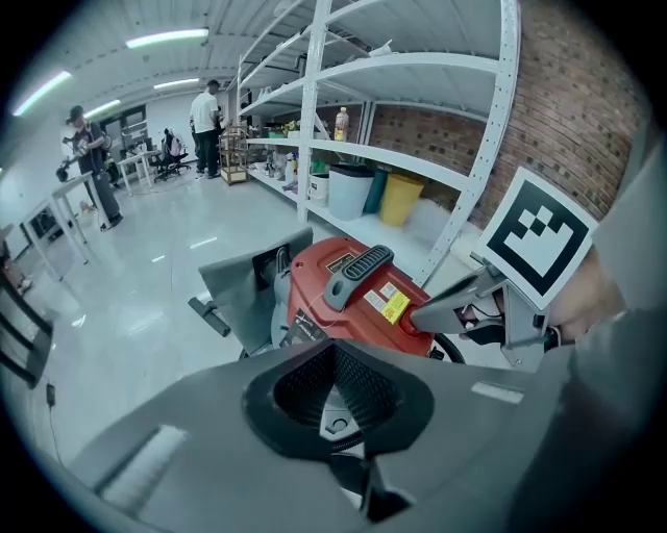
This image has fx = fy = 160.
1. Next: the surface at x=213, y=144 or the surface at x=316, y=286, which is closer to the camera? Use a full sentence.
When the surface at x=213, y=144 and the surface at x=316, y=286 are compared by distance to the camera, the closer is the surface at x=316, y=286.
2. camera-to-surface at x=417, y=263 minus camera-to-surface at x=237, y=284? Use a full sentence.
The extra depth of the surface at x=417, y=263 over the surface at x=237, y=284 is 41.9 cm.
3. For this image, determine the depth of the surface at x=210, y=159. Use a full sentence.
From where the picture was taken, the surface at x=210, y=159 is about 212.0 cm away.
